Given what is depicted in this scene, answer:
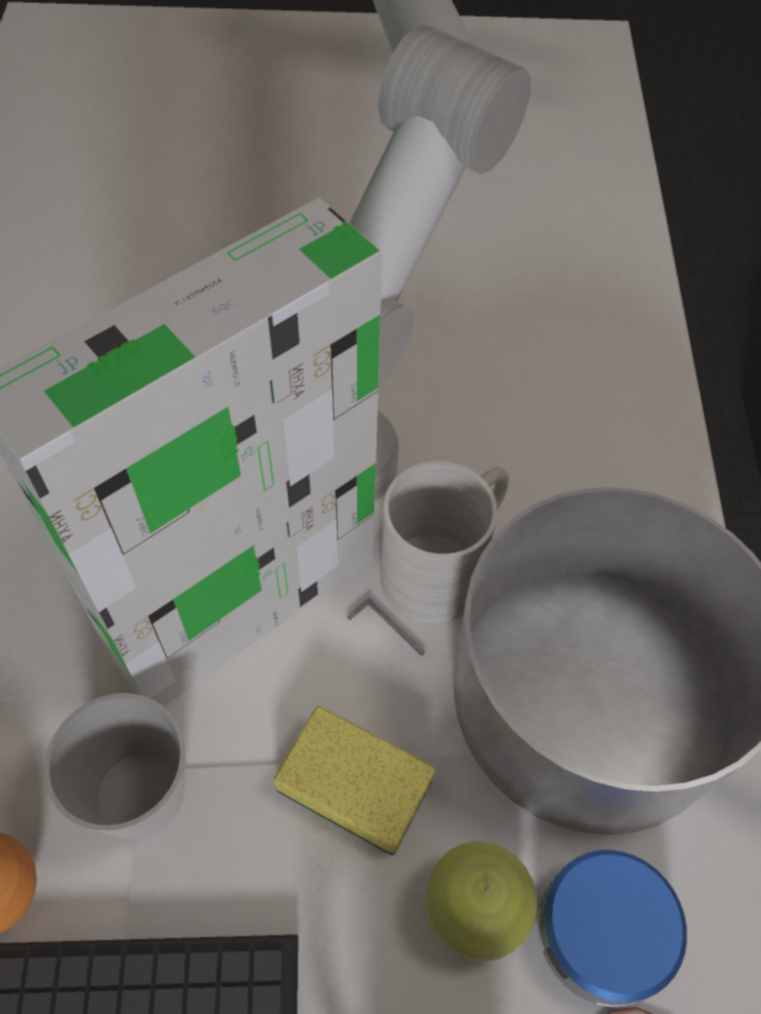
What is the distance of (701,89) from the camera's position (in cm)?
242.0

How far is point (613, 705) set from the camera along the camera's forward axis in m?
0.686

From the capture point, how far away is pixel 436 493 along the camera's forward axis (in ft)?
2.311

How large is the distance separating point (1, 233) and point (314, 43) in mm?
414

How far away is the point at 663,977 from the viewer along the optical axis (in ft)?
1.863

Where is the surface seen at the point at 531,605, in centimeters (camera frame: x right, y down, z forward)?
(11.1, 7.3, 72.5)

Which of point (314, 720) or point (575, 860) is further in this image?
point (314, 720)

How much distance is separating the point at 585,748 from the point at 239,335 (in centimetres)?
38.5

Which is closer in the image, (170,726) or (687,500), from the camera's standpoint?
(170,726)

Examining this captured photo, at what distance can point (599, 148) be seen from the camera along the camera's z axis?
100.3cm

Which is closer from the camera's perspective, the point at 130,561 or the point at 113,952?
the point at 130,561

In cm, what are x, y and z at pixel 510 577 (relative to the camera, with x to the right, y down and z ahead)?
(9.4, 5.1, 70.8)

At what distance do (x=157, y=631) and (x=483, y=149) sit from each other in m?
0.355

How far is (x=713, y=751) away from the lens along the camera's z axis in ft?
2.200

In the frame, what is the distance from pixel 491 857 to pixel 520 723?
11.7cm

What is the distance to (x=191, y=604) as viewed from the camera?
0.605 meters

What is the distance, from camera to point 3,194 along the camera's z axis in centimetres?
94.8
